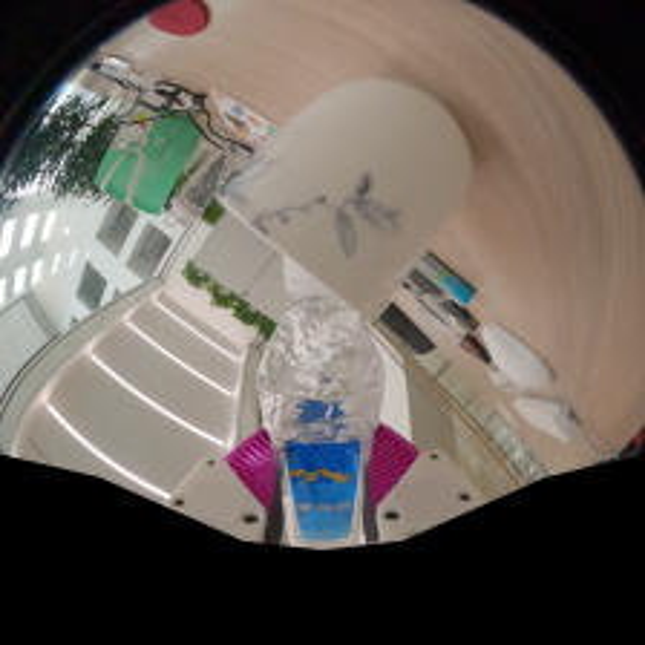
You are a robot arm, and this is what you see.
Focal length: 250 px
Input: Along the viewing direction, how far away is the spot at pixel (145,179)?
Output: ~16.3 inches
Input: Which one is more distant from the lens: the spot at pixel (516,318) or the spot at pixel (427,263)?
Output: the spot at pixel (427,263)
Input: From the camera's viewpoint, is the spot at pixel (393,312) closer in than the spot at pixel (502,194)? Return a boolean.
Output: false
